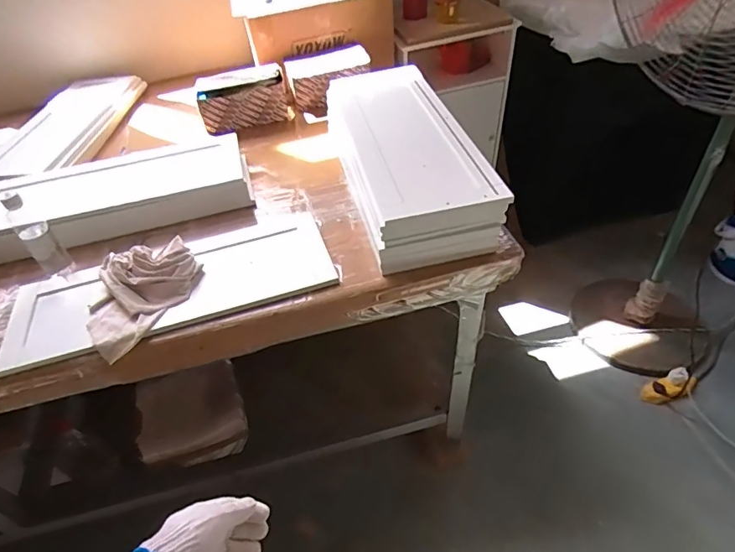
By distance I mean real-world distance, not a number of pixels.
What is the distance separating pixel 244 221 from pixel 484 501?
105.9 centimetres

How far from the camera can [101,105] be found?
1.382m

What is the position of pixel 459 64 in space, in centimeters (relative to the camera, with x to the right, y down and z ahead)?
(32.7, -76.4, 172.8)

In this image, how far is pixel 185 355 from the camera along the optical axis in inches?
31.68

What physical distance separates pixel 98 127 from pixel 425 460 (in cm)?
136.4

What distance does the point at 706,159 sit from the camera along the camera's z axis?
4.532ft

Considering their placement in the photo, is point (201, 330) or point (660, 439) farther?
point (660, 439)

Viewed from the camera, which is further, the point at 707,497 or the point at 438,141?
the point at 707,497

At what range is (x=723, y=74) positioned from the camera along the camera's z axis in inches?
46.99

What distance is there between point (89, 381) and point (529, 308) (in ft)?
5.090

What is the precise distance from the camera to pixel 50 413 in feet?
4.000

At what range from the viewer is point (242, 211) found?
105.9cm

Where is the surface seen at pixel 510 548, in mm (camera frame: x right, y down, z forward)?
(397, 762, 1353)

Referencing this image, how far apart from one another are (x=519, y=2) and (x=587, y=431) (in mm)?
1485

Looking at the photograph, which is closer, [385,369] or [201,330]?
[201,330]

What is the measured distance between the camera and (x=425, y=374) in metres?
1.650

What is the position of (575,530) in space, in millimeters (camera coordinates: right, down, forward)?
(573, 708, 1356)

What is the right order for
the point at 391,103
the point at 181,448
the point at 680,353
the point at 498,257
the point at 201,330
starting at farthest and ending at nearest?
the point at 680,353
the point at 181,448
the point at 391,103
the point at 498,257
the point at 201,330

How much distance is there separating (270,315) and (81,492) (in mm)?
1089

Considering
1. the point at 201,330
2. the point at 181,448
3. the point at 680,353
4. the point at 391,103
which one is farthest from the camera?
the point at 680,353

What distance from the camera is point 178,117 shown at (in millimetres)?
1677

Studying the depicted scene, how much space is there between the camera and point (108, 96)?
4.631 feet

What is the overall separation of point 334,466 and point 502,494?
50.0 centimetres
